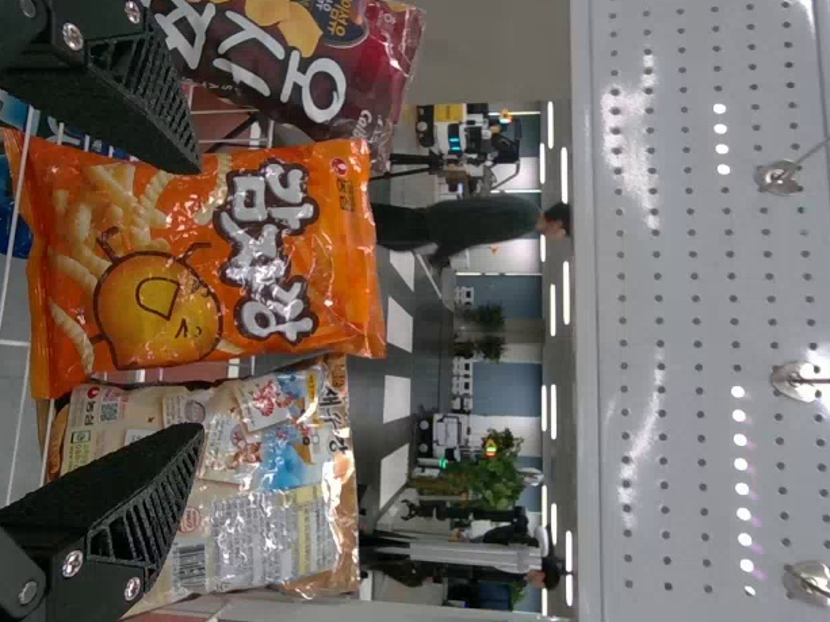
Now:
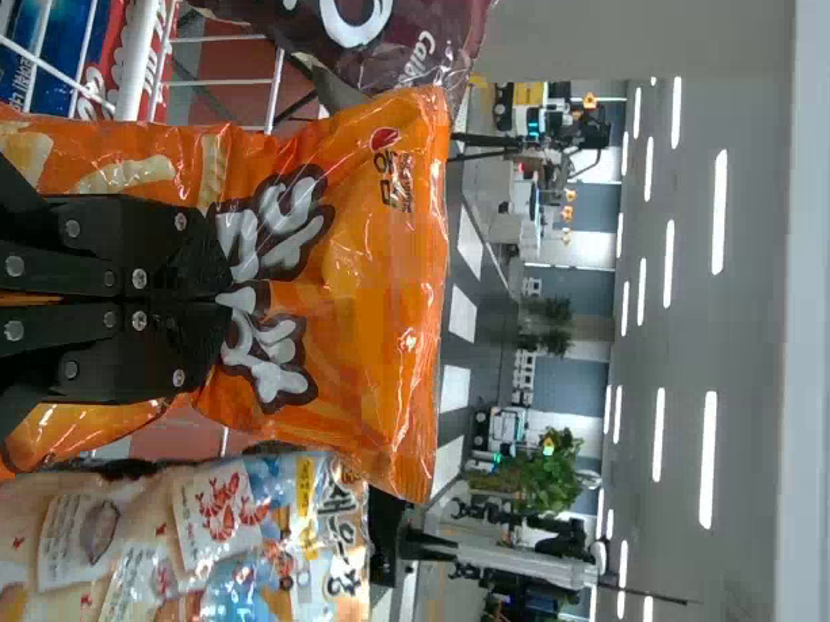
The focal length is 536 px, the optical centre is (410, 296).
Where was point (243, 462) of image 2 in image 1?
[273, 374]
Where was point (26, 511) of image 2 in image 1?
[151, 404]
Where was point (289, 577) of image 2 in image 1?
[307, 437]
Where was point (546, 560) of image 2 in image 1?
[493, 549]
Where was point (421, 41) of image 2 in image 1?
[363, 116]
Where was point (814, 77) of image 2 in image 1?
[581, 136]
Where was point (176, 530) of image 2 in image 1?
[241, 410]
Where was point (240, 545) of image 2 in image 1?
[278, 418]
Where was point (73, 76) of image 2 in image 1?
hidden
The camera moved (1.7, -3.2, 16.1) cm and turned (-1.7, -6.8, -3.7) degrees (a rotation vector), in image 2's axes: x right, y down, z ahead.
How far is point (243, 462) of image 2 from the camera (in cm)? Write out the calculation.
Same point in image 1: (273, 374)
Lens distortion: small
Corrected for the turn = (273, 374) rotated by (1.7, 6.8, 3.7) degrees = (335, 349)
Parallax in y = 349 - 462 = -113 px
Pixels from centre = 349 - 296 = 53 px
Depth = (focal length * move down - pixels from centre * move ahead) / parallax = (536 * (-3.2) - 53 * 16.1) / (-113) = (-1715.2 - 853.3) / (-113) = -2568.5 / (-113) = 22.7 cm
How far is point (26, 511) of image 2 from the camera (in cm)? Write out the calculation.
Same point in image 1: (151, 404)
Lens distortion: small
Corrected for the turn = (151, 404) rotated by (1.7, 6.8, 3.7) degrees = (221, 369)
Parallax in x = 221 - 26 = 195 px
Pixels from centre = 221 - 410 = -189 px
Depth = (focal length * move right - pixels from centre * move ahead) / parallax = (536 * 1.7 - (-189) * 16.1) / 195 = (911.2 - (-3042.9)) / 195 = 3954.1 / 195 = 20.3 cm
